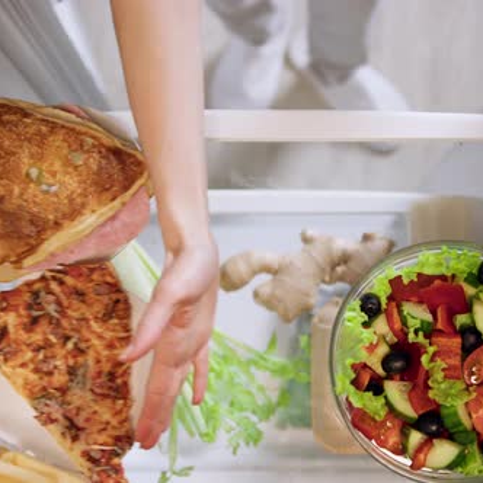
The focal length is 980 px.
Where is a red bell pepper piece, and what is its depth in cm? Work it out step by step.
Location: (380, 429)
Edge pixels: (351, 412), (403, 447)
Span in pixels = sqrt((403 - 351)^2 + (447 - 412)^2) = 63 px
Physical span ≈ 4.7 cm
Depth = focal length * physical span / span in pixels = 980 * 4.7 / 63 = 73.1 cm
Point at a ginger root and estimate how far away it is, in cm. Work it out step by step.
Location: (303, 269)
Edge pixels: (223, 288), (392, 249)
Span in pixels = sqrt((392 - 223)^2 + (288 - 249)^2) = 173 px
Physical span ≈ 14.6 cm
Depth = focal length * physical span / span in pixels = 980 * 14.6 / 173 = 82.7 cm
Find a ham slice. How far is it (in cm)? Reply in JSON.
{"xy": [88, 243], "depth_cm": 77.4}
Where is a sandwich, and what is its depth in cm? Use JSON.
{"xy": [48, 189], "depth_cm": 76.1}
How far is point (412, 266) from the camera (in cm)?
75.9
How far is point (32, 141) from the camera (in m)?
0.763
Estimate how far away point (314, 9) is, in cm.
107.6
